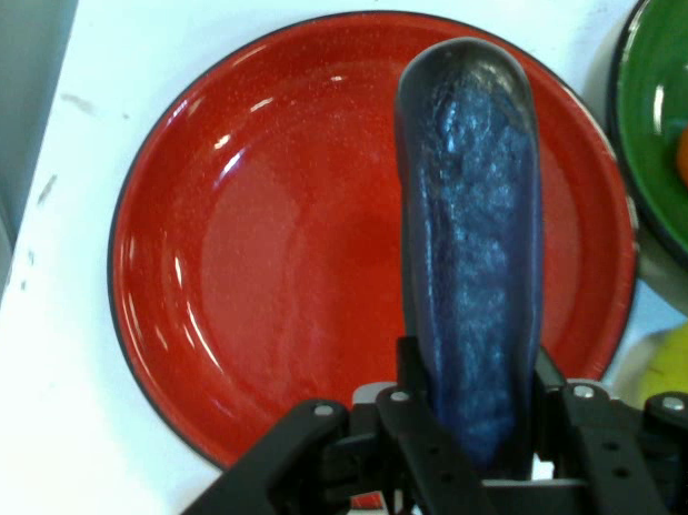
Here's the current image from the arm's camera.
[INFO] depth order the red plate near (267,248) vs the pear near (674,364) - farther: the red plate
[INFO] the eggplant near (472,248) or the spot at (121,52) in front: the eggplant near (472,248)
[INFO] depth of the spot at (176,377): 31.5 cm
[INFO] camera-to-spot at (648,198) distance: 30.3 cm
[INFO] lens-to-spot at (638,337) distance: 31.7 cm
